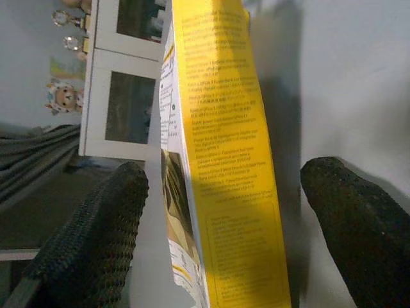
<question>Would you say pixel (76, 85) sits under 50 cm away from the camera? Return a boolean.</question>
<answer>False</answer>
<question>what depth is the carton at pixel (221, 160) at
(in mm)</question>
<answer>It's about 98 mm away.</answer>
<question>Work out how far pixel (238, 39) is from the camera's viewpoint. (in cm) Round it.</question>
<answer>11 cm, roughly.</answer>
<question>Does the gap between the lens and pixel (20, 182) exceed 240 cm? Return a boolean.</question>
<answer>False</answer>
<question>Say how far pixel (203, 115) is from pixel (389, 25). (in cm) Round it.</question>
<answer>About 6 cm apart.</answer>
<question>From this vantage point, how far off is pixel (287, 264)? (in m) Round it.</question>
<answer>About 0.10 m.</answer>
